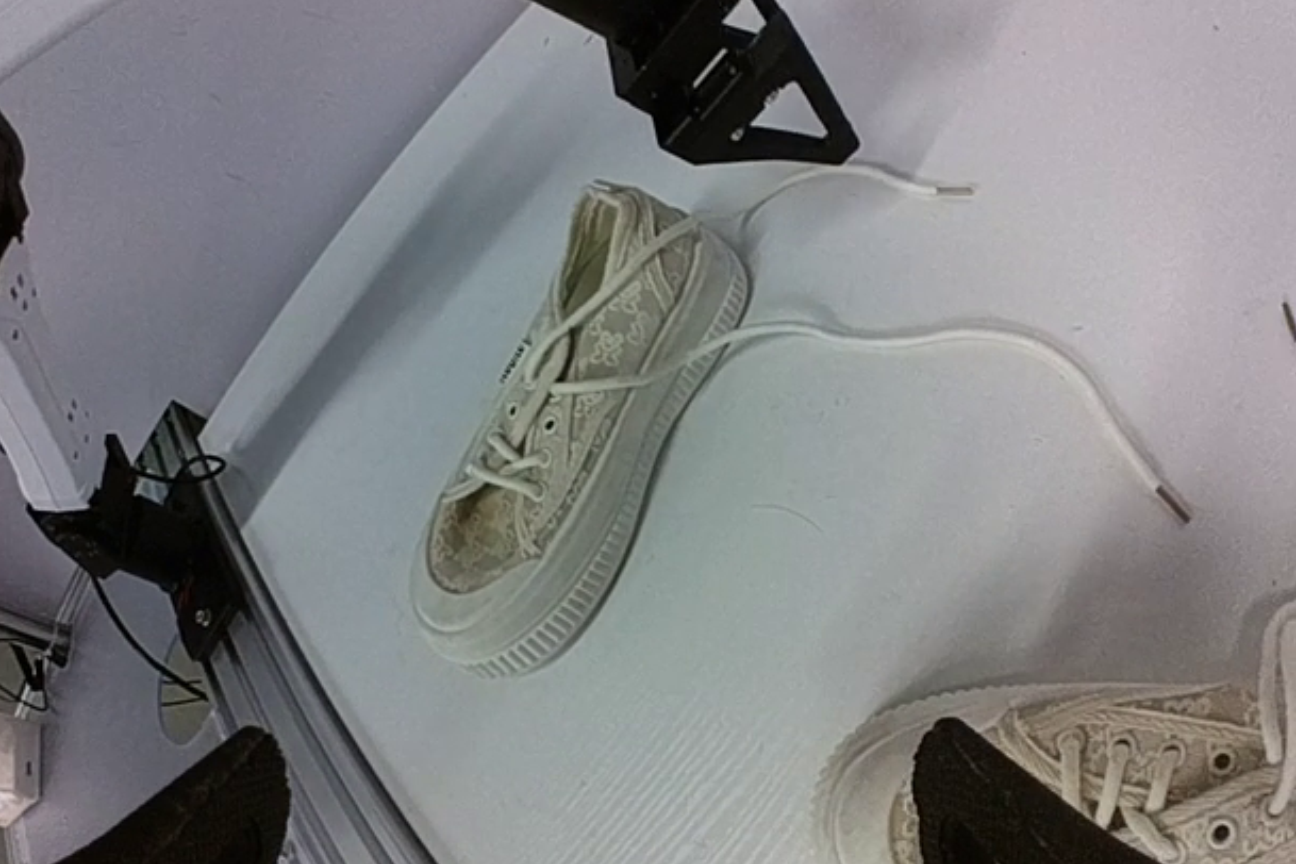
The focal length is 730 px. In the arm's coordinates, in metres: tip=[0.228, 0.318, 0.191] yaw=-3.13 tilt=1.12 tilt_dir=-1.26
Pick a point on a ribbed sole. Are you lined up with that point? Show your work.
Ribbed sole: at (547, 639)
Going straight down, the gripper lands at: (850, 782)
Error right in the picture ≈ -0.136 m
Error up in the picture ≈ 0.076 m
Picture right, in the arm's axes = (cos(yaw), sin(yaw)) = (cos(-3.13), sin(-3.13)) = (-1.000, -0.012)
Picture up, in the arm's axes = (-sin(yaw), cos(yaw)) = (0.012, -1.000)
Move = error right × picture right + error up × picture up = -0.136 × (-1.000, -0.012) + 0.076 × (0.012, -1.000) = (0.137, -0.074) m
Goal = tip + move = (0.228, 0.318) + (0.137, -0.074) = (0.365, 0.244) m
Distance to move = √(0.137² + (-0.074)²) = 0.156 m
Lined up (within 0.02 m)? 0.156 ≥ 0.02, so no
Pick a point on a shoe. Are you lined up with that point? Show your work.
Shoe: at (539, 507)
Going straight down, the gripper lands at: (850, 782)
Error right in the picture ≈ -0.120 m
Error up in the picture ≈ 0.125 m
Picture right, in the arm's axes = (cos(yaw), sin(yaw)) = (cos(-3.13), sin(-3.13)) = (-1.000, -0.012)
Picture up, in the arm's axes = (-sin(yaw), cos(yaw)) = (0.012, -1.000)
Move = error right × picture right + error up × picture up = -0.120 × (-1.000, -0.012) + 0.125 × (0.012, -1.000) = (0.121, -0.124) m
Goal = tip + move = (0.228, 0.318) + (0.121, -0.124) = (0.349, 0.194) m
Distance to move = √(0.121² + (-0.124)²) = 0.173 m
Lined up (within 0.02 m)? 0.173 ≥ 0.02, so no
